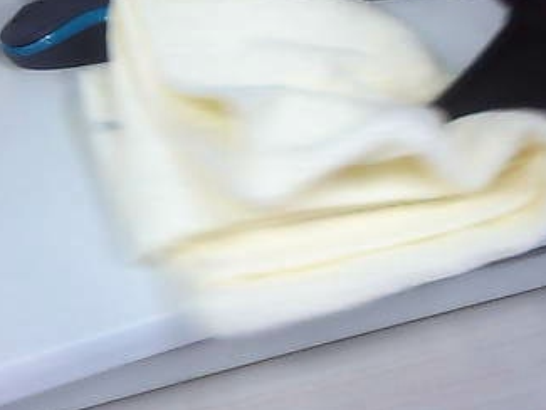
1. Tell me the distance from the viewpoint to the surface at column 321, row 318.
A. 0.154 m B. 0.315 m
B
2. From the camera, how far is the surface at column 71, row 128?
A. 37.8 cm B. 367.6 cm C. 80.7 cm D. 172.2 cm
A
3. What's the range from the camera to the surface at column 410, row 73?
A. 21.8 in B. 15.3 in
B
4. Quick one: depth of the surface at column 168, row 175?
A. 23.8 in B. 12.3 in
B
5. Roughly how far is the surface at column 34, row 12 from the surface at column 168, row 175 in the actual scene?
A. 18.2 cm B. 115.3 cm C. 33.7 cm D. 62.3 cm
A
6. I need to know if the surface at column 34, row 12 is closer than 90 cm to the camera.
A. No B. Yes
B
